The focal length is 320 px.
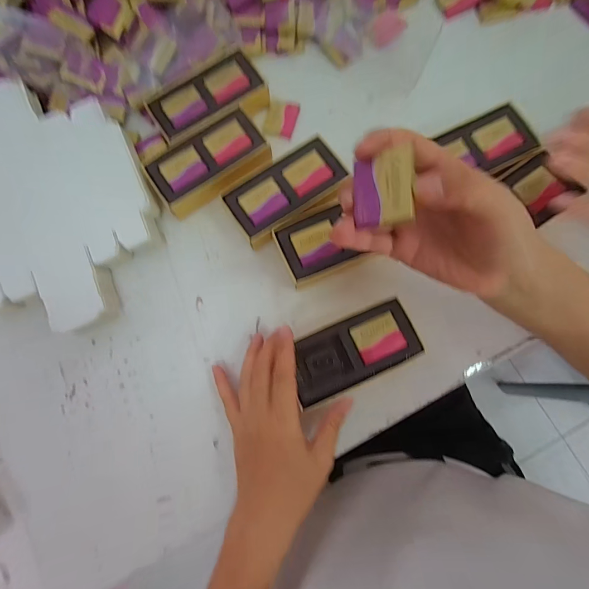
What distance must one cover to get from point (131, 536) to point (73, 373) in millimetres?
152

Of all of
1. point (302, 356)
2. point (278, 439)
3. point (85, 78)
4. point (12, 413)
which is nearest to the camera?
point (278, 439)

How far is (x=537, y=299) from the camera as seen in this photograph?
208 millimetres

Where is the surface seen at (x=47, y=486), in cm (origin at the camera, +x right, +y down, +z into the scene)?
(-21.9, 17.0, 28.7)

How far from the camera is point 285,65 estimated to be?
358 mm

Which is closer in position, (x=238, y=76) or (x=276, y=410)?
(x=276, y=410)

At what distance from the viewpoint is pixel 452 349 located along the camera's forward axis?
0.296 metres

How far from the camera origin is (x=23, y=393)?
0.995ft

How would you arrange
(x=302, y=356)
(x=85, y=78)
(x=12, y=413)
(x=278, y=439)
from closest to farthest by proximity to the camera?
1. (x=278, y=439)
2. (x=302, y=356)
3. (x=12, y=413)
4. (x=85, y=78)

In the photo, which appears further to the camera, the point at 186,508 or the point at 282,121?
the point at 282,121

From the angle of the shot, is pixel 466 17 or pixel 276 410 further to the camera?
pixel 466 17

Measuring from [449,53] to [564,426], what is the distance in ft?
3.473

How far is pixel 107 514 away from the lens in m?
0.285

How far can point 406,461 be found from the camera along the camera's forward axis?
37.3cm

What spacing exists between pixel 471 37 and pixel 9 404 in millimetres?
605

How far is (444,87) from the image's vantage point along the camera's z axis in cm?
34.0

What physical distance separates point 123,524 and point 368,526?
0.211 metres

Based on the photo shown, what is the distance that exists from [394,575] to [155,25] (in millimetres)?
538

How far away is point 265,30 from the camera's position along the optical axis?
1.176ft

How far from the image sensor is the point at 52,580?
0.897 ft

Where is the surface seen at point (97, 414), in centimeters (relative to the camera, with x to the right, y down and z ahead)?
(-18.4, 11.2, 30.3)

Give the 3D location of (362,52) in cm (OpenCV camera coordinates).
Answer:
(7.5, -26.7, 35.7)

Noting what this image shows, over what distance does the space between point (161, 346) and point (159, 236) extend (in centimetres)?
10.8
